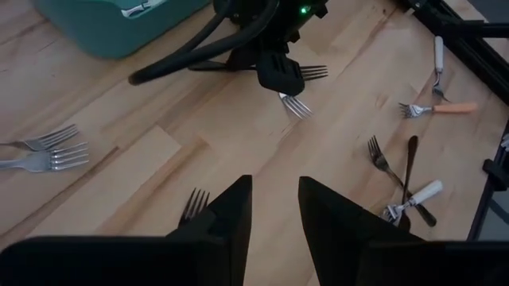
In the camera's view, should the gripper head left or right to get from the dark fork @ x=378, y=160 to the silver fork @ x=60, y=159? left
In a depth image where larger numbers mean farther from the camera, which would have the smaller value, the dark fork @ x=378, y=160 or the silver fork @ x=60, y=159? the silver fork
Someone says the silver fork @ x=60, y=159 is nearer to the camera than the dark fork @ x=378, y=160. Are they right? yes
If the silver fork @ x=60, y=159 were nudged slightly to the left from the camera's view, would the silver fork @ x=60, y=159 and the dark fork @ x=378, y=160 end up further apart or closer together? further apart
